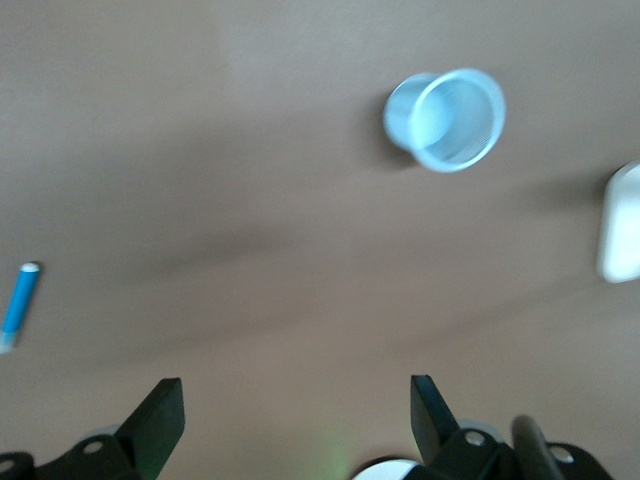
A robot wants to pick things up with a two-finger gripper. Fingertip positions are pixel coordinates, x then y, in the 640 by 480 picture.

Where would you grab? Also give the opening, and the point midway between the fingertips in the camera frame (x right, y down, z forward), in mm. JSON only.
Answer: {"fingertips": [[423, 181], [425, 127]], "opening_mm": 55, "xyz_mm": [105, -89, 399]}

